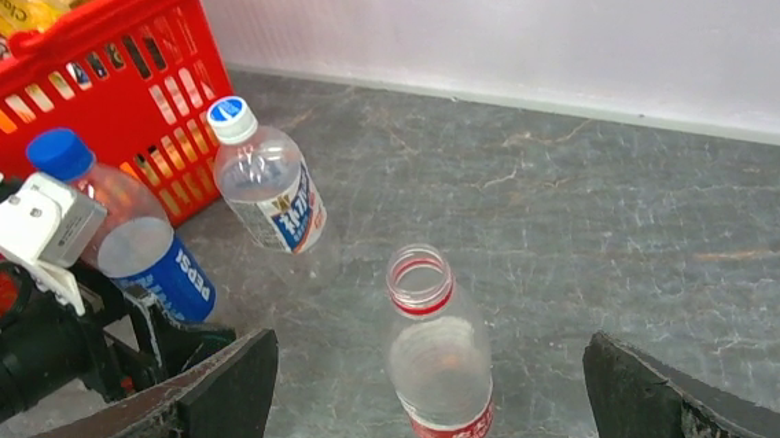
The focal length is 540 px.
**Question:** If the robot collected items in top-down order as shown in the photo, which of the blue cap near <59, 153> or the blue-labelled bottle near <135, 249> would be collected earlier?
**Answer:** the blue cap

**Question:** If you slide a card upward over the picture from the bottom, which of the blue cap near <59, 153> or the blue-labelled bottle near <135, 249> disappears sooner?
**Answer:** the blue-labelled bottle

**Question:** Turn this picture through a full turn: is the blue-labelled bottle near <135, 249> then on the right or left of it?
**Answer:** left

